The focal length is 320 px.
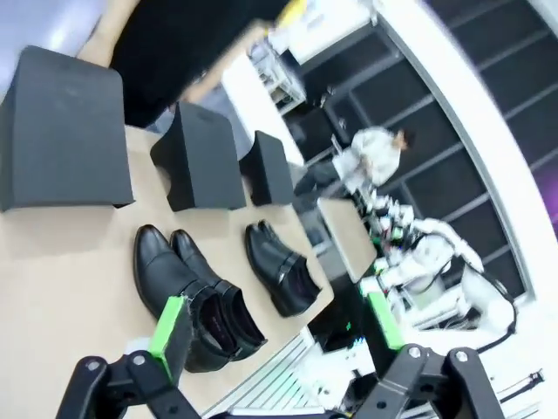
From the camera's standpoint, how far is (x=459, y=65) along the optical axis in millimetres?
3414

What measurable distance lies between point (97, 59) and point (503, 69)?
181.11 inches

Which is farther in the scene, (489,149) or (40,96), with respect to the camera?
(489,149)

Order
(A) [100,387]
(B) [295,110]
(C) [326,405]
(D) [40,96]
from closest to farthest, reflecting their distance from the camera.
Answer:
(A) [100,387]
(D) [40,96]
(C) [326,405]
(B) [295,110]

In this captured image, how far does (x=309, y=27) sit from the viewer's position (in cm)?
463.8

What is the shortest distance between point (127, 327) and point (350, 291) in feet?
5.776

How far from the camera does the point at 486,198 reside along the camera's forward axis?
12.121ft

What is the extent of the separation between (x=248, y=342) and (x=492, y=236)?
14.324 ft

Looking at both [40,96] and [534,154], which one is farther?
[534,154]

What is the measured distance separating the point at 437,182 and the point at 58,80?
4509 mm

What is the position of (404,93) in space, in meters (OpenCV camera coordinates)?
(1.854, -1.775, 4.183)

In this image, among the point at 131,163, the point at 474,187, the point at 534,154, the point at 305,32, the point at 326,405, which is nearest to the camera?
the point at 131,163

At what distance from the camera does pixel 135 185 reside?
23.04 inches

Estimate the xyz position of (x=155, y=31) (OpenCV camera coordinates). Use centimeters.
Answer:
(-30.7, -45.6, 65.8)

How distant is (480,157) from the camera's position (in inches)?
135.20

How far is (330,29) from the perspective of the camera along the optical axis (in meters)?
4.499

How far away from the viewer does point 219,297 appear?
50.2 centimetres

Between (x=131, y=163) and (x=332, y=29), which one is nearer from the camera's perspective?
(x=131, y=163)

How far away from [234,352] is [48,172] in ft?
1.255

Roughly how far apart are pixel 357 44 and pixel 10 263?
5.240m

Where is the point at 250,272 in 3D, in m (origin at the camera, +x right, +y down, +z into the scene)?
(-0.071, 0.149, 0.796)

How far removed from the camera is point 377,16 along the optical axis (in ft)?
13.367

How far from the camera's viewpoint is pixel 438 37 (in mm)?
3494
